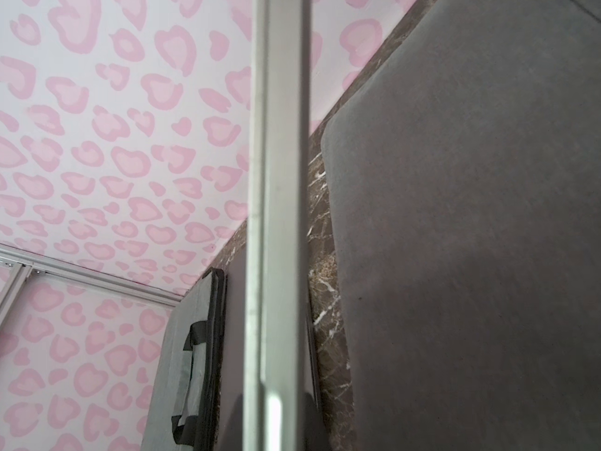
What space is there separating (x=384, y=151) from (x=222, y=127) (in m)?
0.335

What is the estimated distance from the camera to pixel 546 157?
0.650 ft

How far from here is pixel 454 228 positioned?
0.751 ft

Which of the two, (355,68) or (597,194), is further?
(355,68)

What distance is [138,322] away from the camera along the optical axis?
826 millimetres

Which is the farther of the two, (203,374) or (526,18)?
(203,374)

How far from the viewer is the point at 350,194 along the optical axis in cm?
32.5

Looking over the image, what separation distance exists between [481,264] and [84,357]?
2.812ft

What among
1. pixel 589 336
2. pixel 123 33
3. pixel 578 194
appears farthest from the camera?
pixel 123 33

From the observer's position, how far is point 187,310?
0.661 meters

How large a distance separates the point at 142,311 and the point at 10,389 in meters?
0.317

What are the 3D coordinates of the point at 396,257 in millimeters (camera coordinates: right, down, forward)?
(74, 24, 257)

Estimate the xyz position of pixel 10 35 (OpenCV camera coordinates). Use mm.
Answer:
(-421, -256, 414)

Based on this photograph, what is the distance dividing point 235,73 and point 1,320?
2.331 ft

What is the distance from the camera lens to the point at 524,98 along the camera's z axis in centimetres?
21.7

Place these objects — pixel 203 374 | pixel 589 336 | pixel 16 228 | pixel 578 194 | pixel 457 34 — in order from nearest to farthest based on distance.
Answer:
pixel 589 336 < pixel 578 194 < pixel 457 34 < pixel 203 374 < pixel 16 228

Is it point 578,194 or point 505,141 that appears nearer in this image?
point 578,194

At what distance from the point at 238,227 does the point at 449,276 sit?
55.8 cm

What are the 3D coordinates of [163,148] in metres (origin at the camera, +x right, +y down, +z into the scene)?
(-0.258, -0.134, 0.563)

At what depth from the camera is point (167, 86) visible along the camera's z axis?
48.7 centimetres

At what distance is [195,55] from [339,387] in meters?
0.458

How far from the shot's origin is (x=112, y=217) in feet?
2.195

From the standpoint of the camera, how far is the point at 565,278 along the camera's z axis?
171 mm
